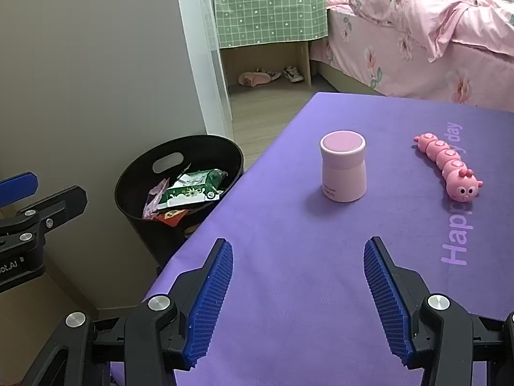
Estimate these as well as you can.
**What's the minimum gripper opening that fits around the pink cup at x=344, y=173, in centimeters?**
4.6 centimeters

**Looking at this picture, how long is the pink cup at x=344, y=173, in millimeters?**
80 millimeters

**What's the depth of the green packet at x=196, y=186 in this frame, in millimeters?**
372 millimeters

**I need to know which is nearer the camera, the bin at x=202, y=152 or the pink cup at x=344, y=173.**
the pink cup

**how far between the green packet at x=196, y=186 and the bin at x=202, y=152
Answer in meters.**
0.165 meters

